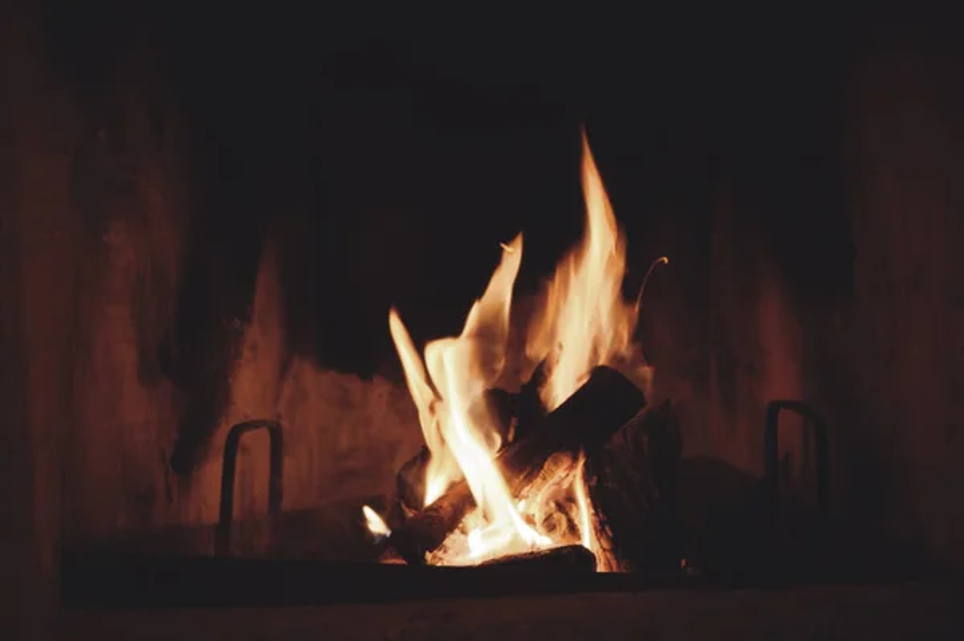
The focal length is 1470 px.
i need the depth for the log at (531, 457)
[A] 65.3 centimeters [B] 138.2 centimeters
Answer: [B] 138.2 centimeters
